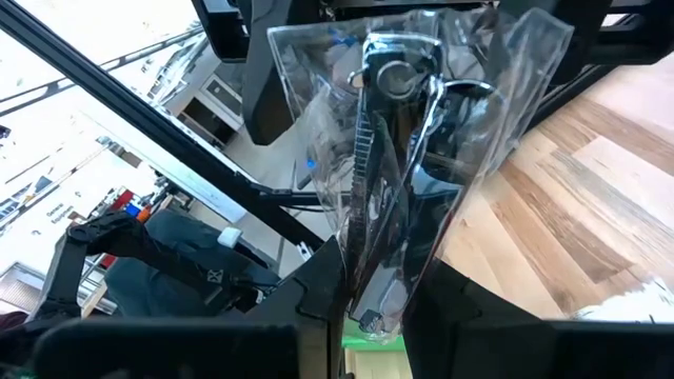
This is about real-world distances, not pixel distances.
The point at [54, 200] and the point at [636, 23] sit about nineteen feet from each other.
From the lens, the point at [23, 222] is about fourteen feet away.
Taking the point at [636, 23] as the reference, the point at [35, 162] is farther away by fourteen feet.
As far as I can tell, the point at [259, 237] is thirteen feet from the camera.
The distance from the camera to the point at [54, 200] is fifteen feet.
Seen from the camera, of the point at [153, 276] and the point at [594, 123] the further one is the point at [153, 276].
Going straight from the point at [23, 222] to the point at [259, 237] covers ten feet.
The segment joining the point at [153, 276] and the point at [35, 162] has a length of thirteen feet.
